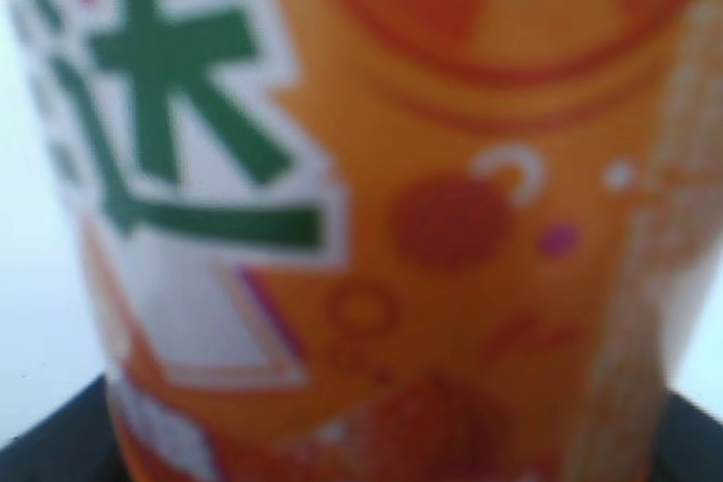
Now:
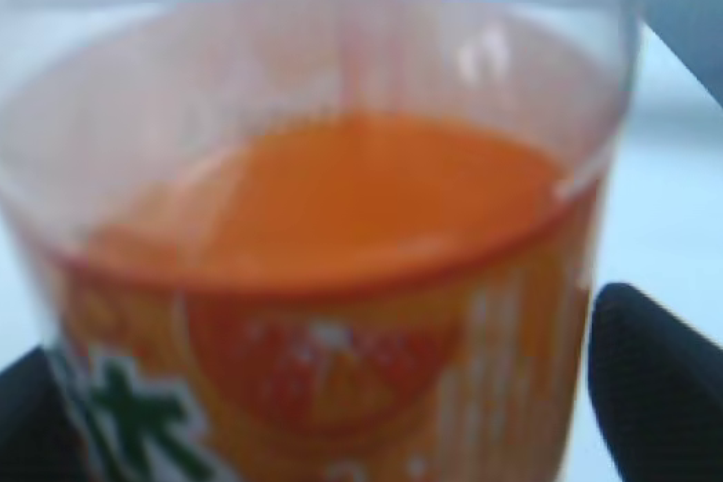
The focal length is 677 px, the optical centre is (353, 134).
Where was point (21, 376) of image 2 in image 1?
on the gripper
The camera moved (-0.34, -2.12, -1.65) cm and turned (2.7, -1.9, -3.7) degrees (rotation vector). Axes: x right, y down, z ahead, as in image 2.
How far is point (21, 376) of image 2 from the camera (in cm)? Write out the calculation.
Same point in image 1: it moves with the camera, so can't triangulate
Depth: about 8.3 cm
